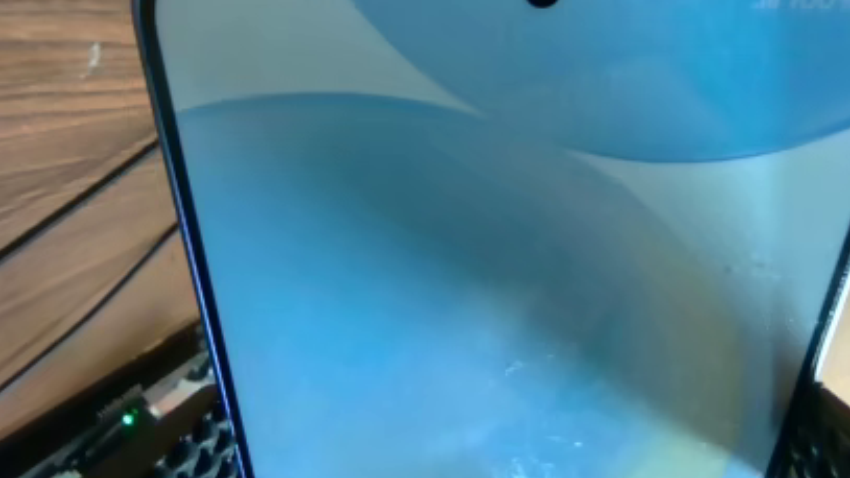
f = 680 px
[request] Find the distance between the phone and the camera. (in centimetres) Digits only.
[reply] 7.6
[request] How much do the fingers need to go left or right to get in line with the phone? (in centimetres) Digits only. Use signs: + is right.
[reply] 0.5
